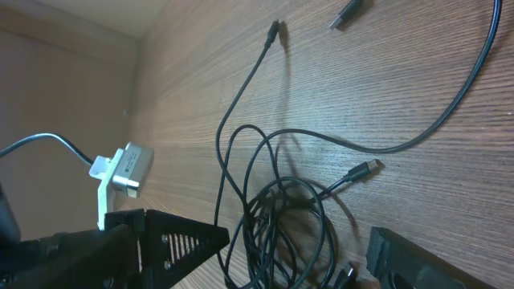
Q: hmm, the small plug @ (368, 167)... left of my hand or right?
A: right
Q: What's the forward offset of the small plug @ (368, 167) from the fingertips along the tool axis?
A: 0.099 metres
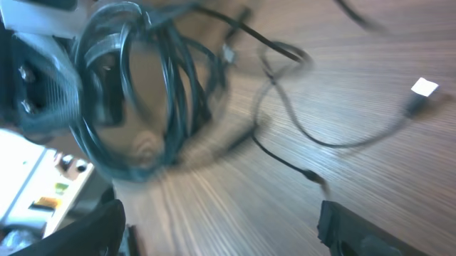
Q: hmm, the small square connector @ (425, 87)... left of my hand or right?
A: right
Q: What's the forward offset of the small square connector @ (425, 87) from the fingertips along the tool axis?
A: 0.147 metres
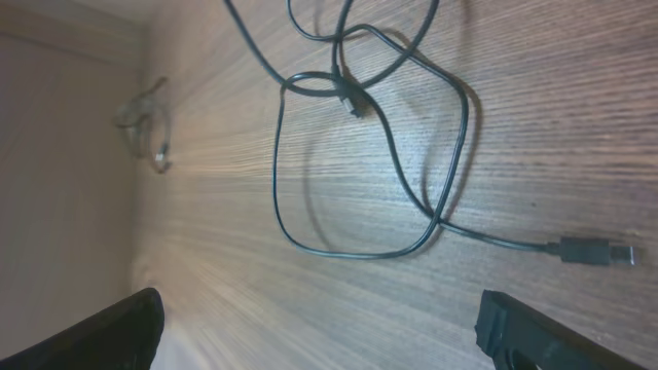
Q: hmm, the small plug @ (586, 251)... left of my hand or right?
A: right
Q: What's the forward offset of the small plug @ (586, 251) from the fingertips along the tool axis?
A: 0.045 metres
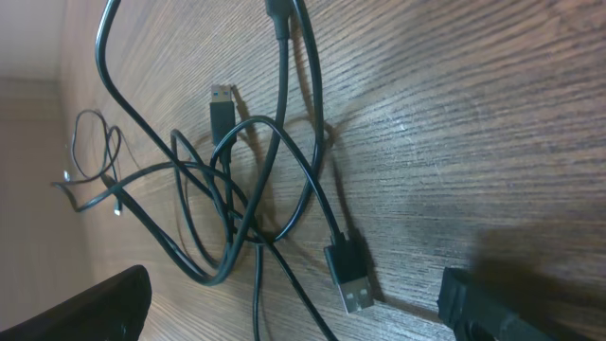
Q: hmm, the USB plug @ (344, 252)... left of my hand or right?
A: right
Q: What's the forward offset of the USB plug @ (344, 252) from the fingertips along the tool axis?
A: 0.033 metres
